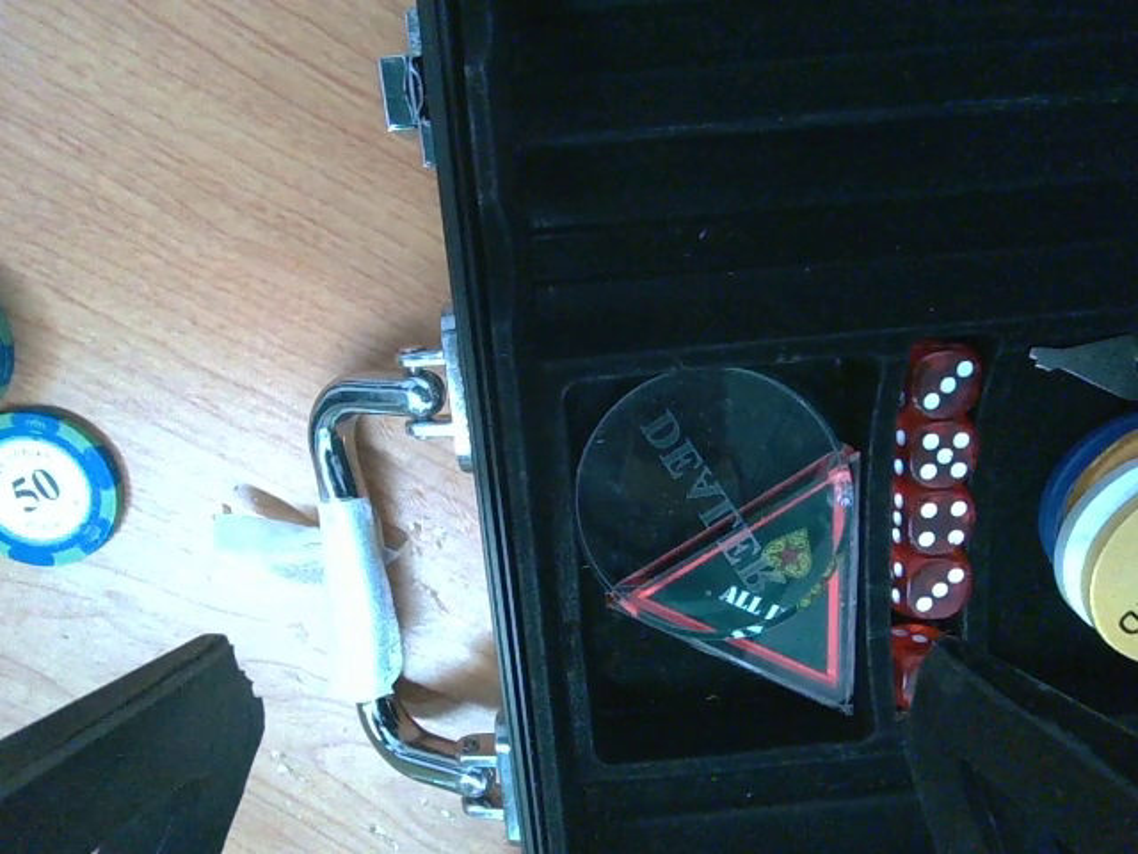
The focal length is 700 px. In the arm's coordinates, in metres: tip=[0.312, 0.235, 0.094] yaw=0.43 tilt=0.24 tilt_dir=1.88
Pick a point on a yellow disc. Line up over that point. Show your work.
Yellow disc: at (1112, 561)
Where the gripper would land: (572, 530)
Gap right in the image ≈ 0.124 m
Gap up in the image ≈ -0.010 m
Image right, in the arm's axes = (cos(yaw), sin(yaw)) = (cos(0.43), sin(0.43)) = (0.909, 0.417)
Image up, in the arm's axes = (-sin(yaw), cos(yaw)) = (-0.417, 0.909)
Move = gap right · image right + gap up · image up = 0.124 · (0.909, 0.417) + (-0.010) · (-0.417, 0.909) = (0.117, 0.043) m
Goal = tip + move = (0.312, 0.235) + (0.117, 0.043) = (0.429, 0.278) m
Distance to move = √(0.117² + 0.043²) = 0.125 m
Lined up already (within 0.02 m)? 0.125 ≥ 0.02, so no
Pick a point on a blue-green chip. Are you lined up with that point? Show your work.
Blue-green chip: at (61, 484)
Where the gripper would land: (572, 530)
Gap right in the image ≈ -0.126 m
Gap up in the image ≈ 0.003 m
Image right, in the arm's axes = (cos(yaw), sin(yaw)) = (cos(0.43), sin(0.43)) = (0.909, 0.417)
Image up, in the arm's axes = (-sin(yaw), cos(yaw)) = (-0.417, 0.909)
Move = gap right · image right + gap up · image up = -0.126 · (0.909, 0.417) + 0.003 · (-0.417, 0.909) = (-0.116, -0.050) m
Goal = tip + move = (0.312, 0.235) + (-0.116, -0.050) = (0.196, 0.185) m
Distance to move = √((-0.116)² + (-0.050)²) = 0.126 m
Lined up (within 0.02 m)? 0.126 ≥ 0.02, so no
